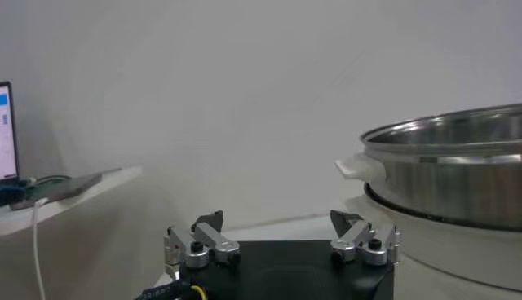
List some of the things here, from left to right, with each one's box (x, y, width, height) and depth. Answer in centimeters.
- laptop: [0, 82, 19, 103]; 61.1 cm
- white cable: [33, 198, 15, 102]; 34.2 cm
- stainless steel pot: [336, 104, 186, 127]; 22.1 cm
- white electric cooker base: [344, 195, 178, 104]; 23.2 cm

